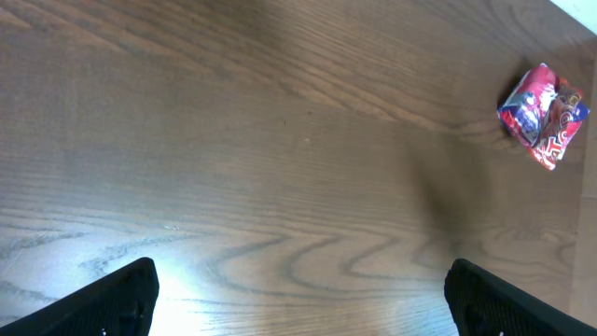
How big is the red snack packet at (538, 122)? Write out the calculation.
Physical size ≈ 13.1 cm
Edges: (522, 143), (568, 84)
Apparent size = √((568 - 522)² + (143 - 84)²) = 75 px
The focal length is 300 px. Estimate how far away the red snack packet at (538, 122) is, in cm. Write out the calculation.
Distance = focal length · physical size / apparent size = 300 · 13.1 / 75 = 52.4 cm
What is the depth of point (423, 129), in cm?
49.4
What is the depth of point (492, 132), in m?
0.580
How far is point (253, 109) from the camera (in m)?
0.363
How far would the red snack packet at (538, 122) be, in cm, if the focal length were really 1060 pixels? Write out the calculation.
Distance = focal length · physical size / apparent size = 1060 · 13.1 / 75 = 185.1 cm
